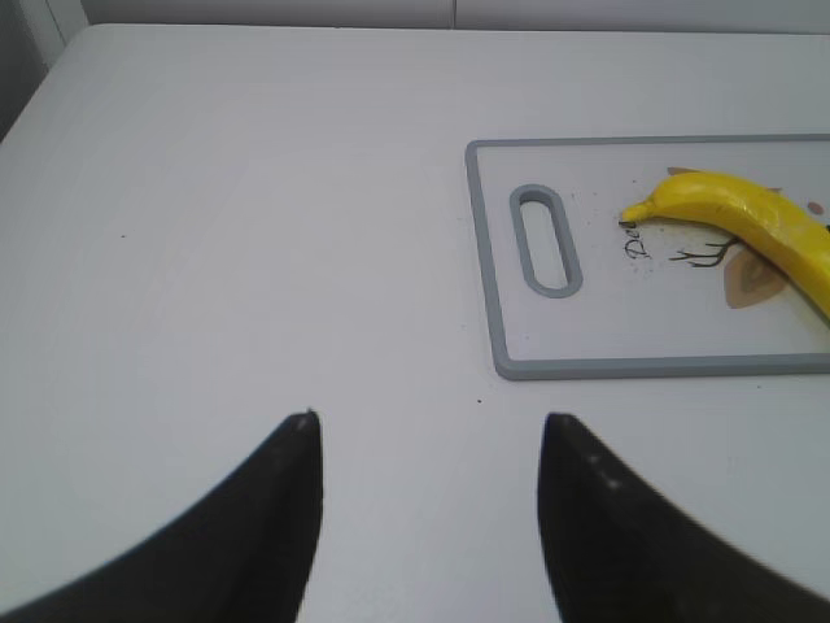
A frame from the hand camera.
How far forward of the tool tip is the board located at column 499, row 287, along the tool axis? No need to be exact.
~30 centimeters

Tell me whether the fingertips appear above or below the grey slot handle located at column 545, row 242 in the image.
below

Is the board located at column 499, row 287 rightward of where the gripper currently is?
yes

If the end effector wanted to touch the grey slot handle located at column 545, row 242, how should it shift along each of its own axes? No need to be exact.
right by 9 centimeters, down by 5 centimeters, forward by 35 centimeters

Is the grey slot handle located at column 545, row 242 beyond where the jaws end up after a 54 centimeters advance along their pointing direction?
no

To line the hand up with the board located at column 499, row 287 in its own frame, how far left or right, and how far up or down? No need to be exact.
right by 5 centimeters, down by 7 centimeters

